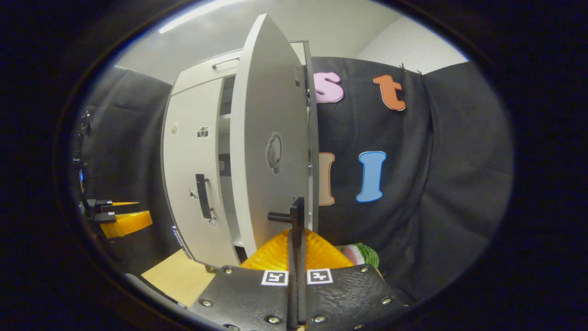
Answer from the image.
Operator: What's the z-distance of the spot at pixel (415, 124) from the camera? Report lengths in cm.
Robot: 58.6 cm
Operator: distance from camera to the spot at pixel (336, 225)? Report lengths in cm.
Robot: 82.2 cm
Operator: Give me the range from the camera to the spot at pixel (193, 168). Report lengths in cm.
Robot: 37.3 cm
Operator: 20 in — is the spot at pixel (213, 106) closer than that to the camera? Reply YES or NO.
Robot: YES
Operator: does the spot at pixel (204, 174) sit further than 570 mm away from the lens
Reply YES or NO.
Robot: NO
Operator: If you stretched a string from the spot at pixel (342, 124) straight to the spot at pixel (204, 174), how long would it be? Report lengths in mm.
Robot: 668 mm
